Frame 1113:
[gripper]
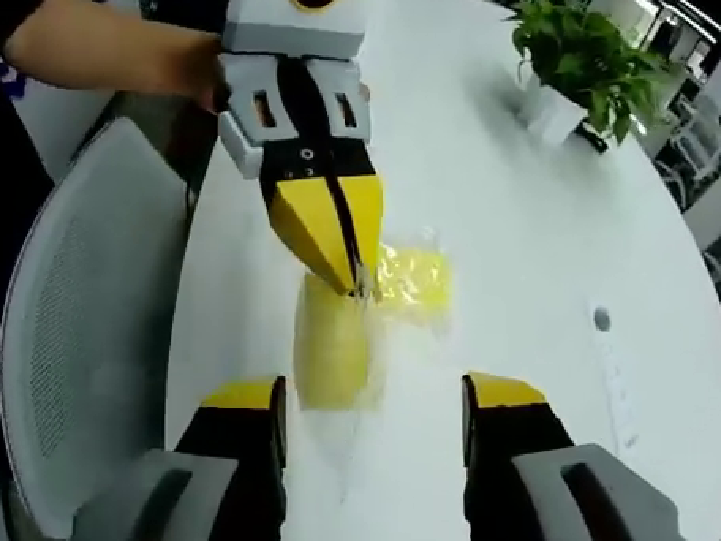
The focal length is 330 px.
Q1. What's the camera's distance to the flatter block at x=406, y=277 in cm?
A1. 36.8 cm

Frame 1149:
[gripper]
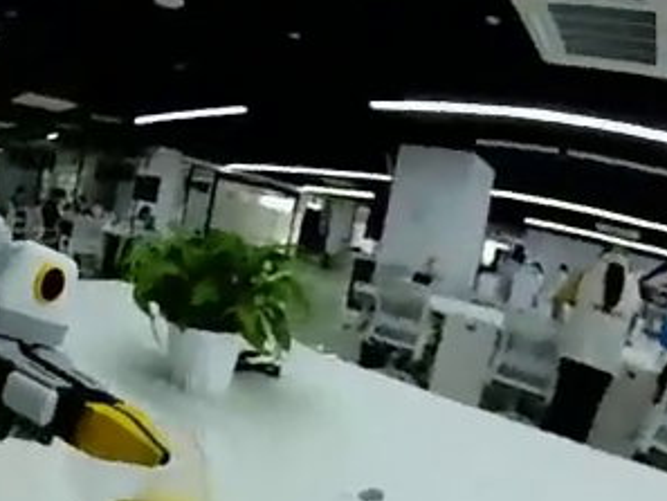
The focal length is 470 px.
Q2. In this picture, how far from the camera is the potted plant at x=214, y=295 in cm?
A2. 80.8 cm

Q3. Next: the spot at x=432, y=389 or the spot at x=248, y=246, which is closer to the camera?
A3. The spot at x=248, y=246

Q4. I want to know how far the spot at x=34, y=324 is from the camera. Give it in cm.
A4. 25.8 cm

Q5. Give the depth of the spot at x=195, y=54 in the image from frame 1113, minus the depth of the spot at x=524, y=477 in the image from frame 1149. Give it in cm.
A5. -53.8 cm

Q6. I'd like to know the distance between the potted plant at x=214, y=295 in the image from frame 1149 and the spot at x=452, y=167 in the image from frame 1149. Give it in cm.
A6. 538.2 cm

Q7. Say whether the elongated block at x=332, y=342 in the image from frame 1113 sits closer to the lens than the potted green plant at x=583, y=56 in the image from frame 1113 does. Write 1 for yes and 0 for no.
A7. 1

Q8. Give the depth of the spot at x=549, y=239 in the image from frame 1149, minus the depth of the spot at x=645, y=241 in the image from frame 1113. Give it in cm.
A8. 516.6 cm

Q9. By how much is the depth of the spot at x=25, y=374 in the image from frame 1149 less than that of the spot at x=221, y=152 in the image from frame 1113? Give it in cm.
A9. 25.7 cm

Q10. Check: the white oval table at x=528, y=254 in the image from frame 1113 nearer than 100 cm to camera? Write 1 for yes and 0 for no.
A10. 1

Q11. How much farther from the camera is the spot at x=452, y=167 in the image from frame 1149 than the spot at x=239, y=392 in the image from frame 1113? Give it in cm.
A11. 569.2 cm

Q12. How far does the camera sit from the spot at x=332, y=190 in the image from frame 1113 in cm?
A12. 13.5 cm

